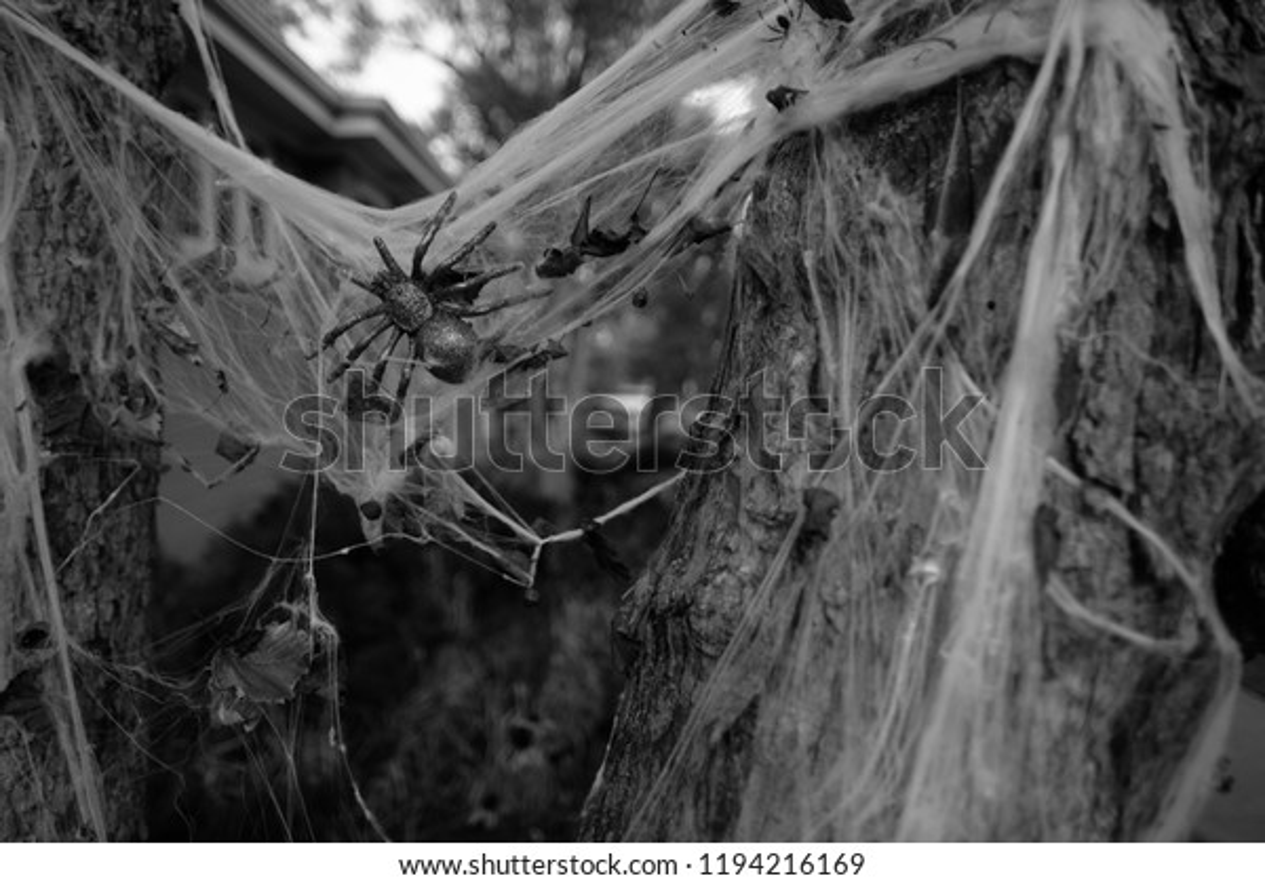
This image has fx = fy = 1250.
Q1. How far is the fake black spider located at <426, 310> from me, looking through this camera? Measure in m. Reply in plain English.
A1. Seen from the camera, the fake black spider located at <426, 310> lies at a depth of 0.719 metres.

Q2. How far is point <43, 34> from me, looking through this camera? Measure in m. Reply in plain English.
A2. Seen from the camera, point <43, 34> lies at a depth of 0.671 metres.

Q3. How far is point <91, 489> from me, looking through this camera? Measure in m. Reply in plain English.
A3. Seen from the camera, point <91, 489> lies at a depth of 0.697 metres.

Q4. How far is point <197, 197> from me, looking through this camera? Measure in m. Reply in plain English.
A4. Seen from the camera, point <197, 197> lies at a depth of 0.760 metres.

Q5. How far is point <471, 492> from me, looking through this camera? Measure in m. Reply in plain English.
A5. Seen from the camera, point <471, 492> lies at a depth of 0.793 metres.

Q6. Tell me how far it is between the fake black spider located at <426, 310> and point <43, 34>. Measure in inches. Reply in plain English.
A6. From the fake black spider located at <426, 310> to point <43, 34> it is 9.8 inches.

